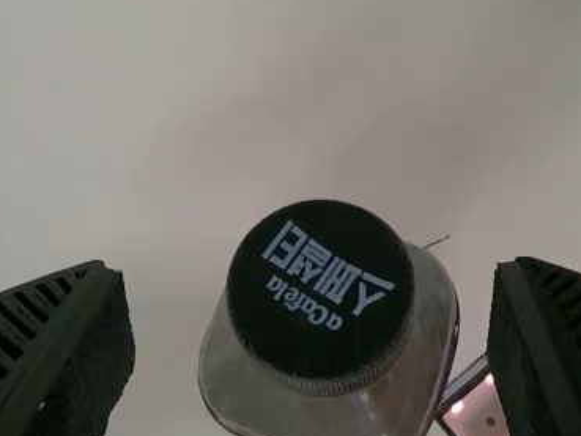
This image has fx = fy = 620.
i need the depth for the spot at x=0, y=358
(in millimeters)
Approx. 94 millimeters
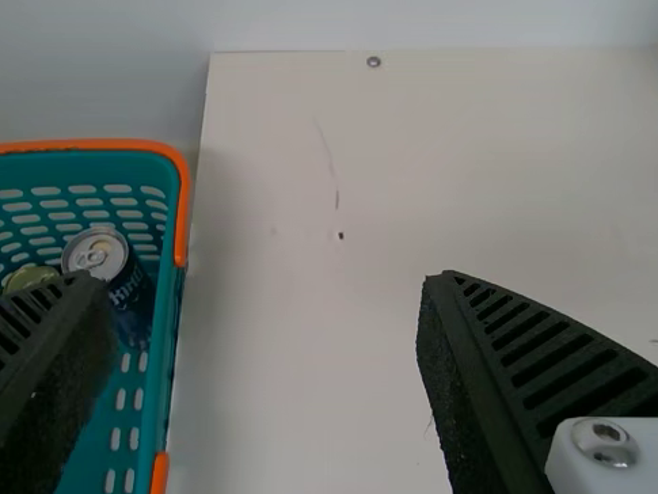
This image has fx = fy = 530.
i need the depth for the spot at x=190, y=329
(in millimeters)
Approx. 406 millimeters
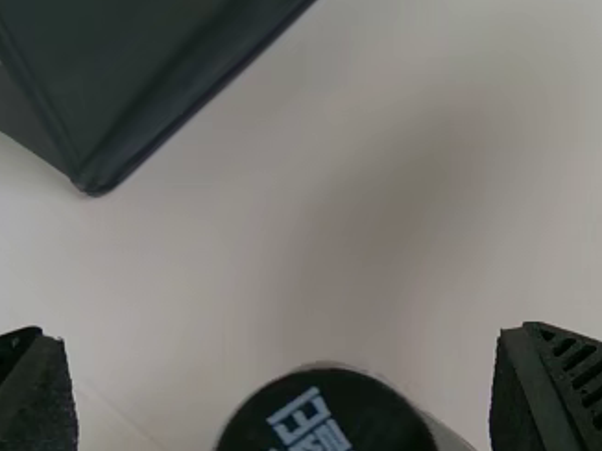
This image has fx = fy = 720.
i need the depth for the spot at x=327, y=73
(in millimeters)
Approx. 369 millimeters
